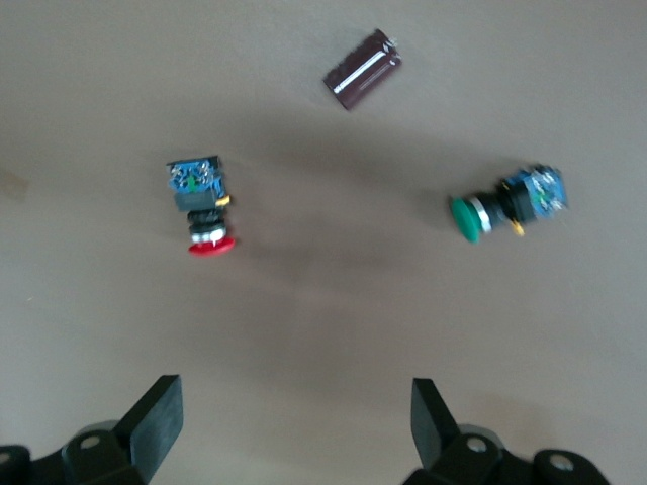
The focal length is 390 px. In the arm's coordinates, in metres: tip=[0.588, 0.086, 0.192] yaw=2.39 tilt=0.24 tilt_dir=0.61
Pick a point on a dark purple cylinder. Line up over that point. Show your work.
Dark purple cylinder: pixel (369, 65)
Spot straight below the gripper: (321, 238)
Offset right in the image ≈ 0.036 m
Offset up in the image ≈ 0.136 m
Image right, in the arm's axes = (cos(yaw), sin(yaw)) = (cos(2.39), sin(2.39)) = (-0.731, 0.683)
Image up, in the arm's axes = (-sin(yaw), cos(yaw)) = (-0.683, -0.731)
Move = offset right × image right + offset up × image up = 0.036 × (-0.731, 0.683) + 0.136 × (-0.683, -0.731) = (-0.119, -0.075) m
New position = tip + move = (0.588, 0.086) + (-0.119, -0.075) = (0.469, 0.011) m
Length of the move = √((-0.119)² + (-0.075)²) = 0.141 m
Lined up before moving (within 0.02 m)? 0.141 ≥ 0.02, so no
